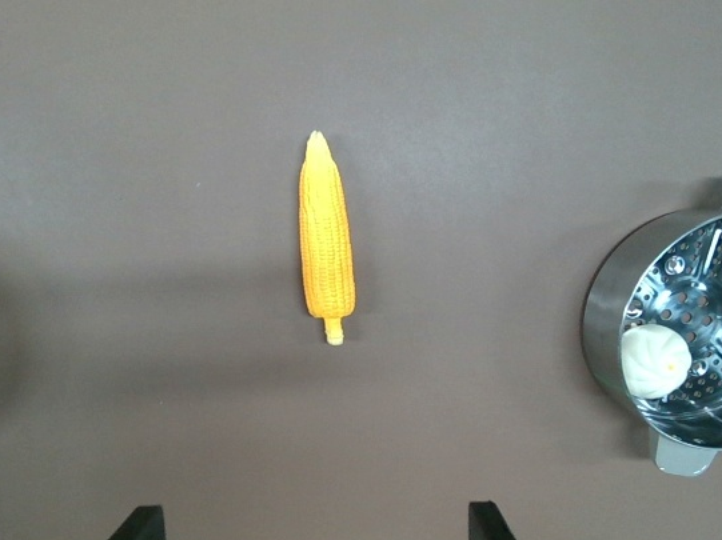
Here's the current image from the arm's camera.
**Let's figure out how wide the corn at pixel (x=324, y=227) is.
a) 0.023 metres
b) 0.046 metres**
b)

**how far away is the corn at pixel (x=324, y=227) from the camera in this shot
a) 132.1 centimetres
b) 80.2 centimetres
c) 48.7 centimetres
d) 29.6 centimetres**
c)

